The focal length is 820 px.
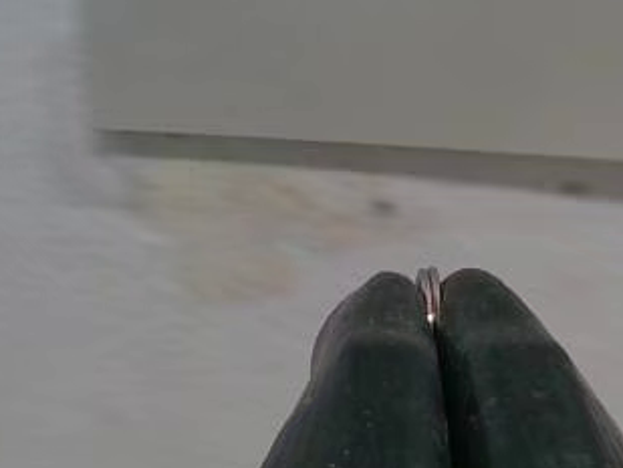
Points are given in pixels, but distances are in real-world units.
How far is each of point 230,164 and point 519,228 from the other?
8.4 centimetres

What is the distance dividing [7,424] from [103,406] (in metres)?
0.046

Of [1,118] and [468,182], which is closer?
[468,182]

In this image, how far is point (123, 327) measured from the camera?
27.6cm

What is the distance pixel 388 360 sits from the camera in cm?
7.2

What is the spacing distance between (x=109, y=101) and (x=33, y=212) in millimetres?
51

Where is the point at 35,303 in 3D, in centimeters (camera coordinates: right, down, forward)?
(-9.4, 2.4, 28.5)

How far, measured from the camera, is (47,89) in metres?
0.253

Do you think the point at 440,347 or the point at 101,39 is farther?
the point at 101,39

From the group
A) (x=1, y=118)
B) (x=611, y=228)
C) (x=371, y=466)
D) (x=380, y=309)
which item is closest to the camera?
(x=371, y=466)

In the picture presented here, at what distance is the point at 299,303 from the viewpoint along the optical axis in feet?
0.821

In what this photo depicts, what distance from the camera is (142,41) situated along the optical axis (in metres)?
0.235

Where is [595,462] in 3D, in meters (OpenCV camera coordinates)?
(0.022, 0.018, 0.062)

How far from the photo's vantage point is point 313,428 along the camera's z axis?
0.066 meters

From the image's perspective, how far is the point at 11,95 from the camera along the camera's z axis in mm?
259

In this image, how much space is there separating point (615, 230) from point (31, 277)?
188 millimetres

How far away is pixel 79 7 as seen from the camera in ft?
0.783
